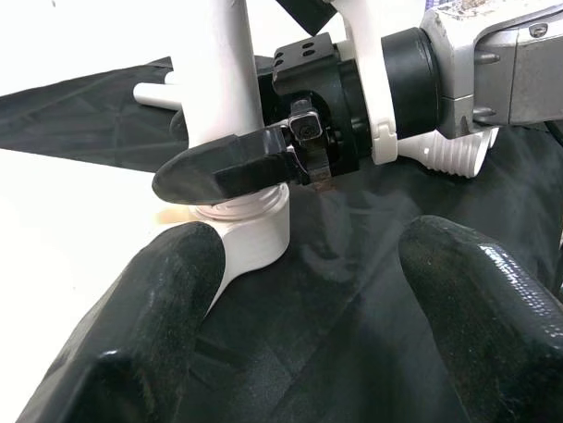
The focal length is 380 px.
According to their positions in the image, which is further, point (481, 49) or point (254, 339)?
point (254, 339)

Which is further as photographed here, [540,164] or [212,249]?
[540,164]

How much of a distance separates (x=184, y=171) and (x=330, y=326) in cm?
9.8

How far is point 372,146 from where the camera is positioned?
156 millimetres

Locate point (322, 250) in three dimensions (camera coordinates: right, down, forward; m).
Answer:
(0.024, 0.023, 0.221)

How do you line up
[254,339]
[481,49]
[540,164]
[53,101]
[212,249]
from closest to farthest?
[212,249] → [481,49] → [254,339] → [540,164] → [53,101]

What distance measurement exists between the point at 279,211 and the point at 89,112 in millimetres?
328

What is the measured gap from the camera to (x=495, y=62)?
5.38 inches

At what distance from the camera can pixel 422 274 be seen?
88mm

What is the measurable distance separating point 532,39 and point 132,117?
14.48 inches

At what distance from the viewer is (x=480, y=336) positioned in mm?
65

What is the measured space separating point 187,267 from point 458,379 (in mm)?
58

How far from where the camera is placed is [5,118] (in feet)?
1.338

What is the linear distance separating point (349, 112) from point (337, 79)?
1.4 cm

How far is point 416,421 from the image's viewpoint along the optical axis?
140mm

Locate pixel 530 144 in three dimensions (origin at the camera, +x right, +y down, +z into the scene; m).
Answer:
(0.205, -0.055, 0.306)

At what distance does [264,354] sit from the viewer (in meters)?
0.169

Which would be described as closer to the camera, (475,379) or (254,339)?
(475,379)

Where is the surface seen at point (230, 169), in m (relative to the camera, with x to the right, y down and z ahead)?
(-0.020, -0.016, 0.146)

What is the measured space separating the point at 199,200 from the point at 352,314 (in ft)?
0.299

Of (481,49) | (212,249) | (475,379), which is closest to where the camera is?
(475,379)

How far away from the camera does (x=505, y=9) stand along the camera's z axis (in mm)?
133

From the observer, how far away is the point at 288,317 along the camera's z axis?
0.185 metres
